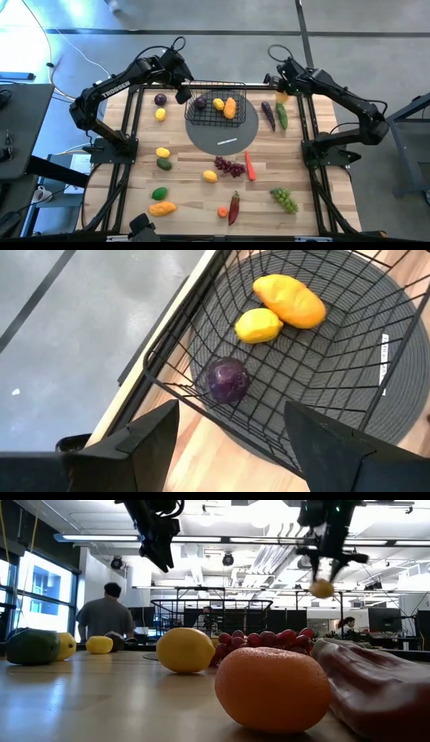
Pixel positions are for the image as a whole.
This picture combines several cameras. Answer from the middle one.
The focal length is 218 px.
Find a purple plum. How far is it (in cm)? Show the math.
Pixel: (228, 379)
Endpoints: (222, 357), (233, 402)
Span in the image = √((233 − 222)² + (402 − 357)²) = 46 px
Physical span ≈ 6.4 cm
Distance from the camera = focal length × physical span ÷ span in the image = 218 × 6.4 ÷ 46 = 30.3 cm
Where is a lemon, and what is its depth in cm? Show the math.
Pixel: (259, 325)
Endpoints: (234, 330), (280, 320)
Span in the image = √((280 − 234)² + (330 − 320)²) = 47 px
Physical span ≈ 6.9 cm
Distance from the camera = focal length × physical span ÷ span in the image = 218 × 6.9 ÷ 47 = 32.0 cm
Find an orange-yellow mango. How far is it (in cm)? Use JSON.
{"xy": [290, 300], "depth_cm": 31.2}
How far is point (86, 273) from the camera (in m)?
1.427
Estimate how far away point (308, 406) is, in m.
0.328
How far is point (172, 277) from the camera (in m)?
1.372
